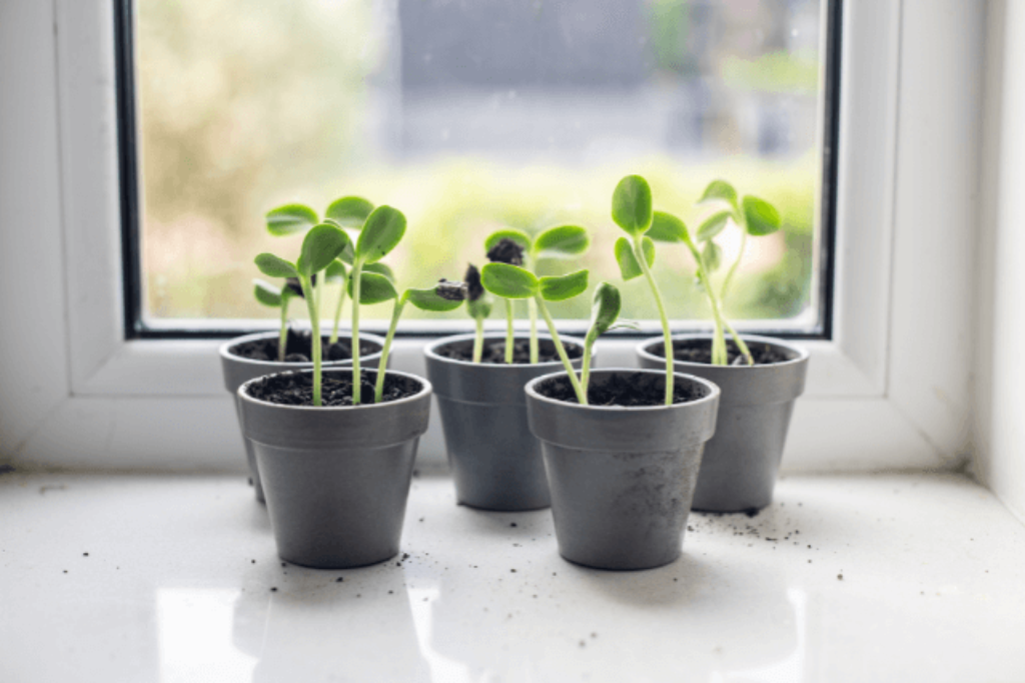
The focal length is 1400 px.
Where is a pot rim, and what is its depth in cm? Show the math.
Pixel: (338, 409)
Endpoints: (236, 394), (432, 390)
Span in pixels = √((432 − 236)² + (394 − 390)²) = 196 px
Real span ≈ 7.2 cm
Depth = focal length × real span / span in pixels = 1400 × 7.2 / 196 = 51.4 cm
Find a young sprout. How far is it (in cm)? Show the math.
Pixel: (641, 251)
Endpoints: (625, 177), (672, 403)
Span in pixels = √((672 − 625)² + (403 − 177)²) = 231 px
Real span ≈ 8.1 cm
Depth = focal length × real span / span in pixels = 1400 × 8.1 / 231 = 49.1 cm
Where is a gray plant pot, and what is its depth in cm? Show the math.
Pixel: (623, 472)
Endpoints: (608, 568), (637, 372)
Span in pixels = √((637 − 608)² + (568 − 372)²) = 198 px
Real span ≈ 7.0 cm
Depth = focal length × real span / span in pixels = 1400 × 7.0 / 198 = 49.5 cm
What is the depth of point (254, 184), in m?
0.65
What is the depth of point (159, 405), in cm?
61.1
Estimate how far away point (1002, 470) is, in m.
0.57
